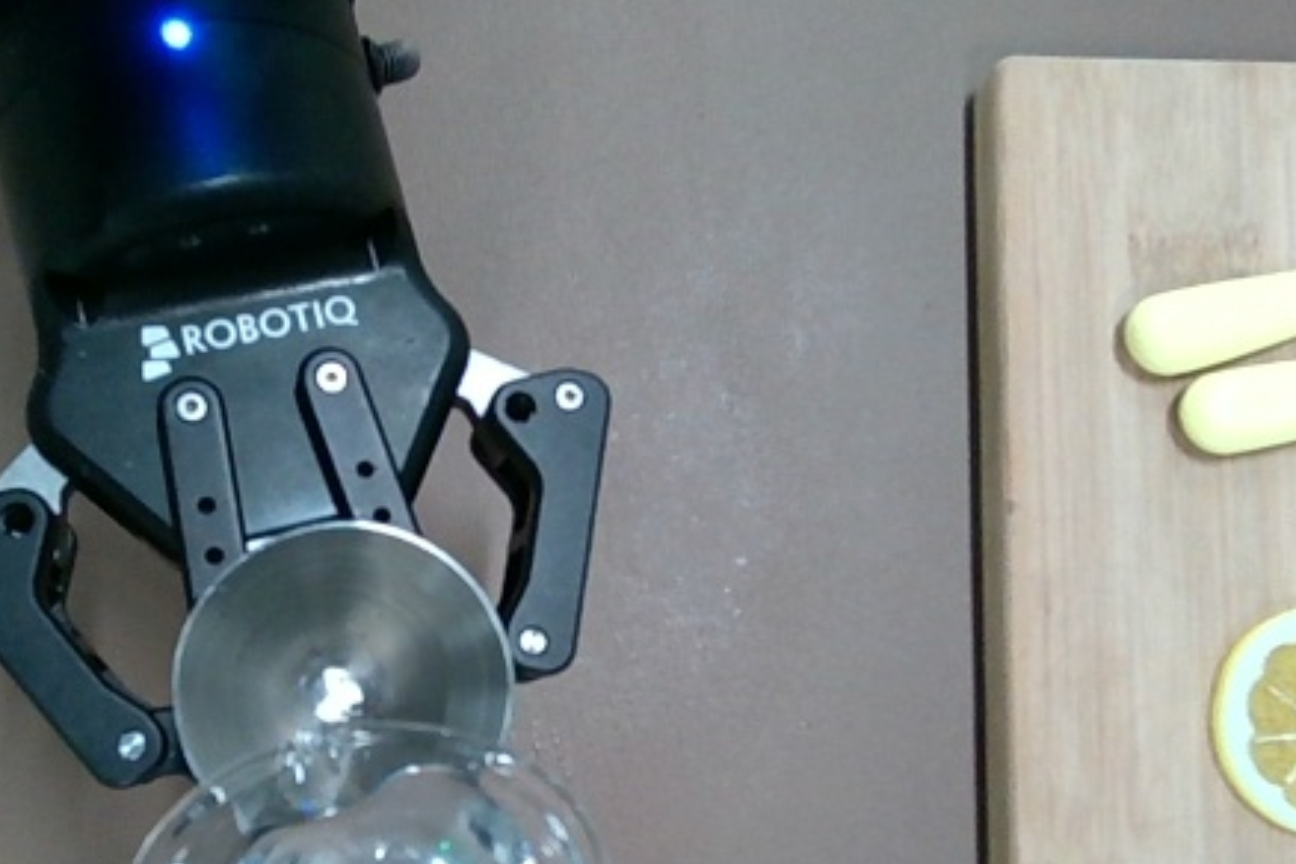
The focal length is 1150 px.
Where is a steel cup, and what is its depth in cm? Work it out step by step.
Location: (338, 673)
Endpoints: (176, 660), (499, 620)
Apparent size = √((499 - 176)² + (660 - 620)²) = 325 px
Actual size ≈ 4.8 cm
Distance = focal length × actual size / apparent size = 1150 × 4.8 / 325 = 17.0 cm
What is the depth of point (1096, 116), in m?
0.313
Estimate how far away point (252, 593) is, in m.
0.166
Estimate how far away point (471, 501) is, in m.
0.318
